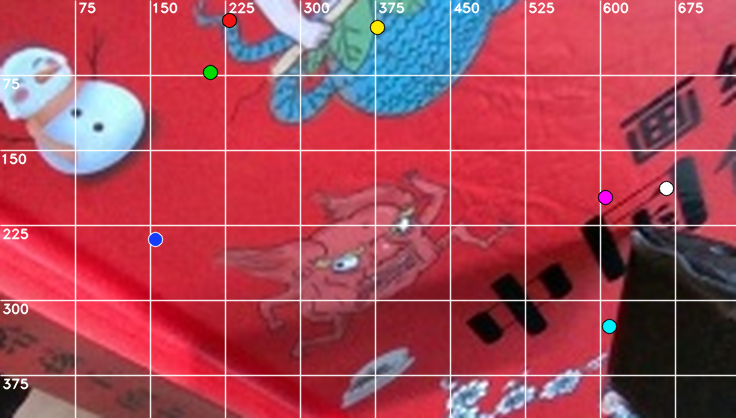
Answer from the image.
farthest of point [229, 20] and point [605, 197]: Point [605, 197]
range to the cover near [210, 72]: 6.8 centimetres
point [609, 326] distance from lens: 12.0 centimetres
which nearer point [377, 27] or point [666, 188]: Point [377, 27]
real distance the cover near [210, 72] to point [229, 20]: 0.5 centimetres
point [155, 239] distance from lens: 7.6 centimetres
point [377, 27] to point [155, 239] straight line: 3.3 centimetres
